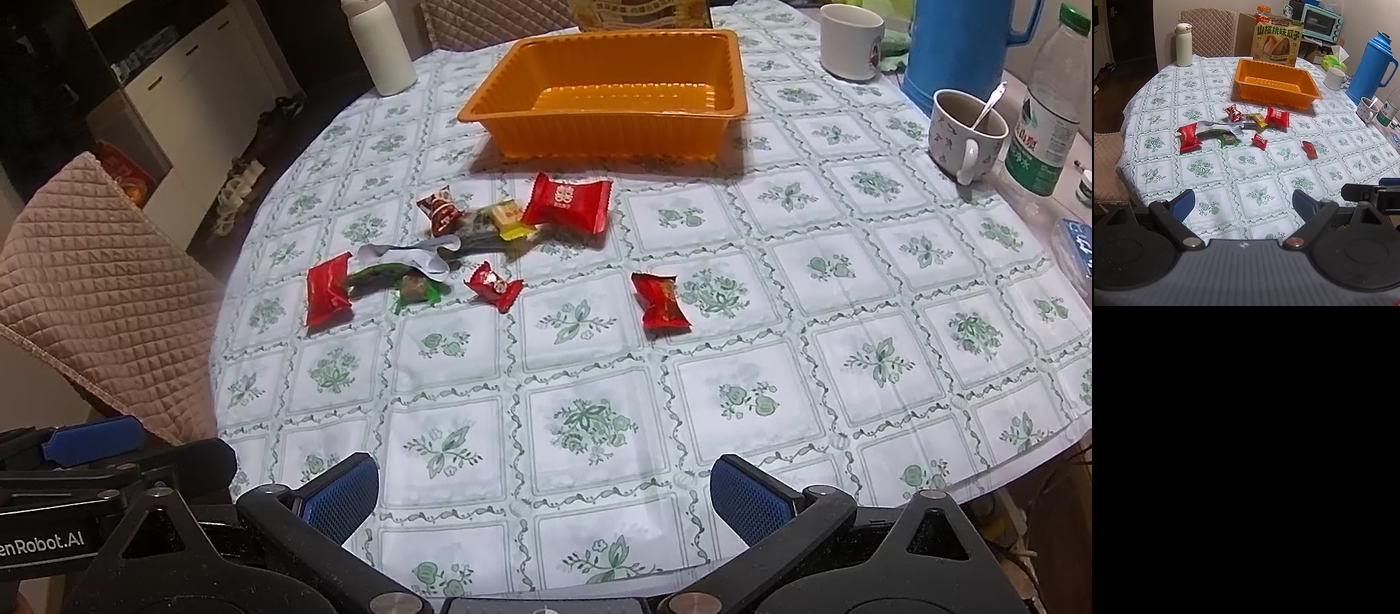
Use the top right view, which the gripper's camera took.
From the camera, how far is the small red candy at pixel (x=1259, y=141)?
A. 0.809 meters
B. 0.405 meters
B. 0.405 meters

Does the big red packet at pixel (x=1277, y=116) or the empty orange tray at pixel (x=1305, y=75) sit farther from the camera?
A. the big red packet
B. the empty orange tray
B. the empty orange tray

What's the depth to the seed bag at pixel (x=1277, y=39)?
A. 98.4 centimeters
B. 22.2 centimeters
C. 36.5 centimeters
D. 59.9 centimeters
D. 59.9 centimeters

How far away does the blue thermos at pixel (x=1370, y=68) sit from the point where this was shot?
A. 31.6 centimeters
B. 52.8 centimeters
B. 52.8 centimeters

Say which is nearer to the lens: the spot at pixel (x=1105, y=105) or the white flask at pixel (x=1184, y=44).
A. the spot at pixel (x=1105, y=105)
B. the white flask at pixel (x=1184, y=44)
B. the white flask at pixel (x=1184, y=44)

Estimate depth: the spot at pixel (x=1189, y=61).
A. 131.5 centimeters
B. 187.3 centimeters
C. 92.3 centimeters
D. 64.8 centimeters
D. 64.8 centimeters

